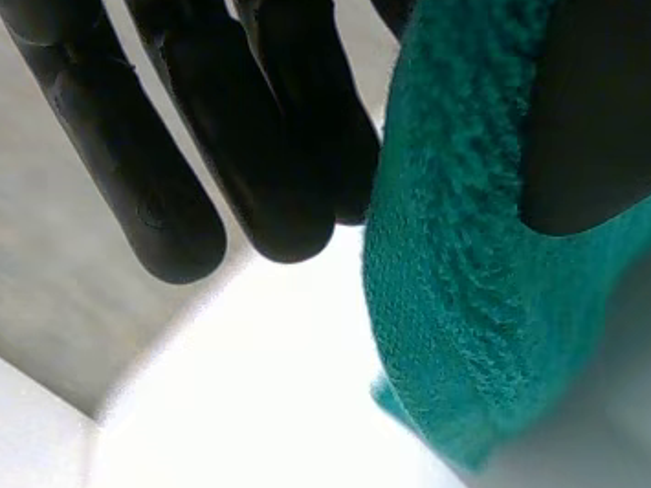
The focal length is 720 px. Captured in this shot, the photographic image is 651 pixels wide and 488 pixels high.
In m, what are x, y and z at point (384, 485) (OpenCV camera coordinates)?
(0.030, 0.121, 0.356)

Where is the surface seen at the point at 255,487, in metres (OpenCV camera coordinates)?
(-0.043, 0.150, 0.441)

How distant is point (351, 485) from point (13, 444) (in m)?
0.389

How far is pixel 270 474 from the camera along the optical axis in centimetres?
44.0

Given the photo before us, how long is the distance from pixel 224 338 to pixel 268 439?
19.9 cm

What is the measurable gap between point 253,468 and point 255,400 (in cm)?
7.0

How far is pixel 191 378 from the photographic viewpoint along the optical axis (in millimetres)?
646

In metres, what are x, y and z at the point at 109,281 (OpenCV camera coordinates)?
(-0.226, 0.040, 0.768)

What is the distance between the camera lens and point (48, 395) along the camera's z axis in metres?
0.755

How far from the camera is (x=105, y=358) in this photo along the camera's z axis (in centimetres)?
78.9

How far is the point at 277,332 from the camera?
1.892ft

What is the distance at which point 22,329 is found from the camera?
0.760 meters

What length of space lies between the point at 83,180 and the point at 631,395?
592 millimetres

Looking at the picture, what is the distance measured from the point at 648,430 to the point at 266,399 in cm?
29.7

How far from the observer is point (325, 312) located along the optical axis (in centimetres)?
53.7

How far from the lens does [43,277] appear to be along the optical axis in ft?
2.464

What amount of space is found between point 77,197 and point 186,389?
0.778 feet

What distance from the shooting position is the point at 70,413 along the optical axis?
76.1 centimetres
